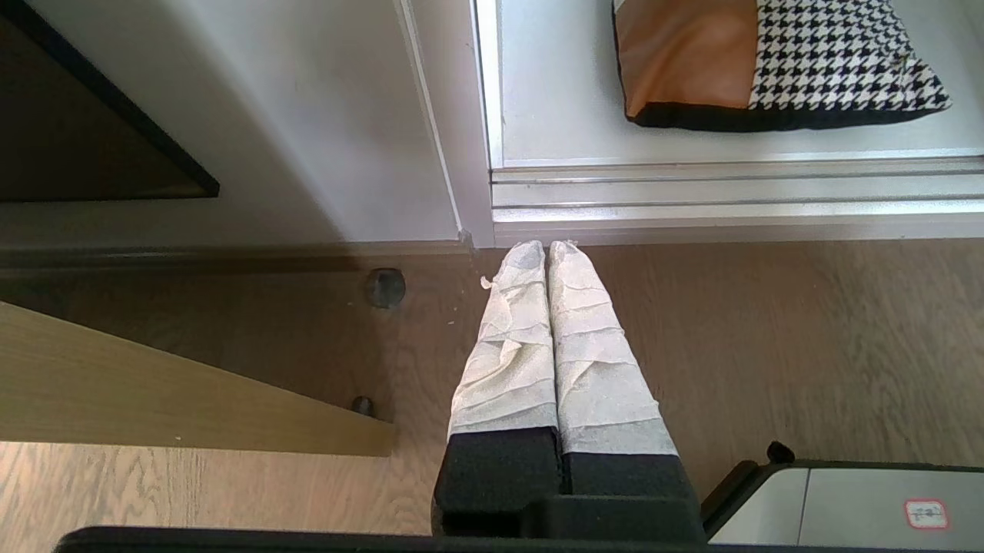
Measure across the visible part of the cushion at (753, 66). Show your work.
Real span: about 39.5 cm
Edge pixels: (619, 66), (929, 66)
Span in pixels = 929 - 619 = 310 px
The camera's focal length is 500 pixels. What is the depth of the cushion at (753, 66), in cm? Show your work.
Depth = focal length * real span / span in pixels = 500 * 39.5 / 310 = 63.7 cm
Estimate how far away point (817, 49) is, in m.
0.659
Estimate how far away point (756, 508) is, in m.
0.451
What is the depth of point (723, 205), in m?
0.731
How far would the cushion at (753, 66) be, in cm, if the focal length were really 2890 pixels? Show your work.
Depth = focal length * real span / span in pixels = 2890 * 39.5 / 310 = 368.2 cm
